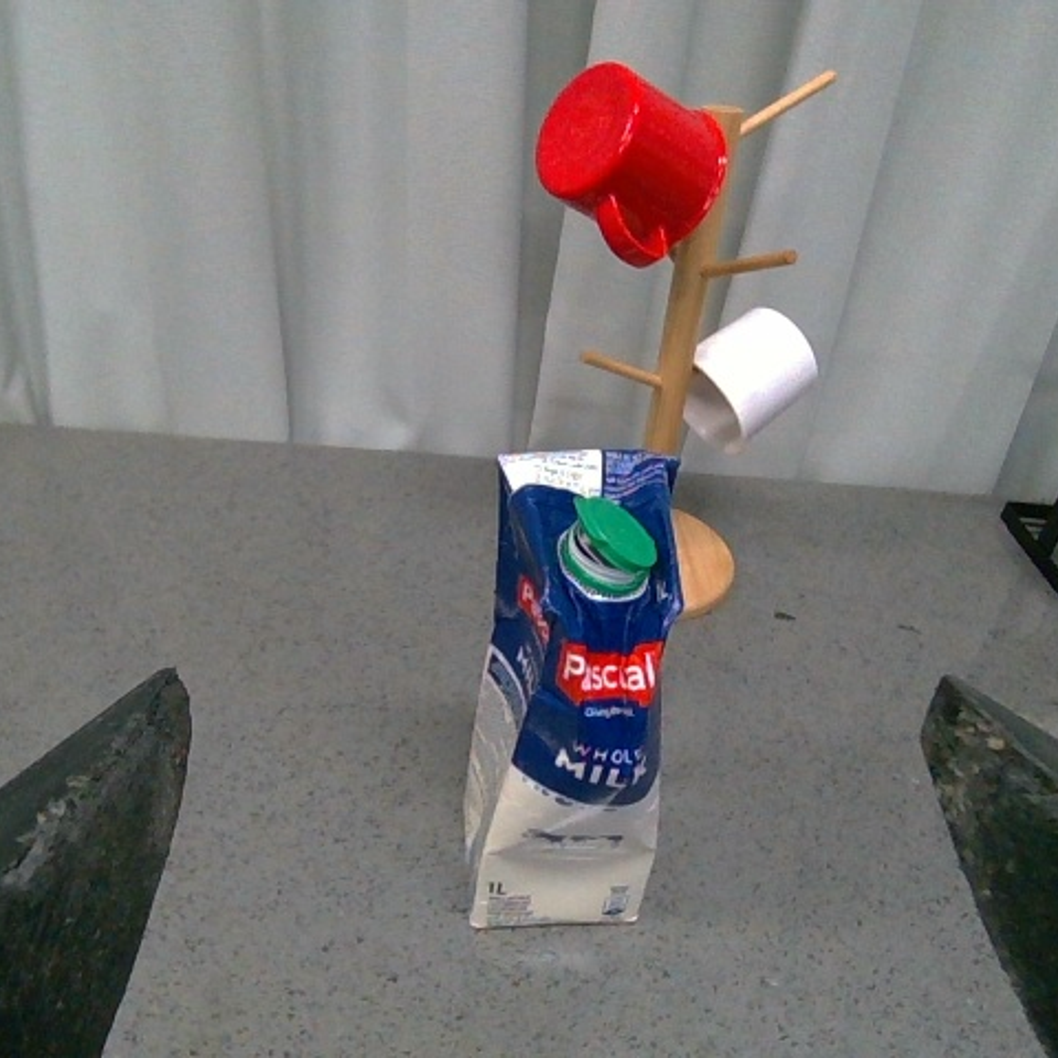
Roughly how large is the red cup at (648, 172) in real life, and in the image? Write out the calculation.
Actual span: about 9.2 cm
Edges: (563, 94), (701, 220)
Span in pixels = sqrt((701 - 563)^2 + (220 - 94)^2) = 187 px
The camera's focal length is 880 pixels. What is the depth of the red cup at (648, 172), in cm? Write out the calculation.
Depth = focal length * actual span / span in pixels = 880 * 9.2 / 187 = 43.3 cm
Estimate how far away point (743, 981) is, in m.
0.365
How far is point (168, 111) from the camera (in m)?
0.598
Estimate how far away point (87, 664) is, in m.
0.502
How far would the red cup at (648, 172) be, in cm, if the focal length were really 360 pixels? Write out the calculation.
Depth = focal length * actual span / span in pixels = 360 * 9.2 / 187 = 17.7 cm
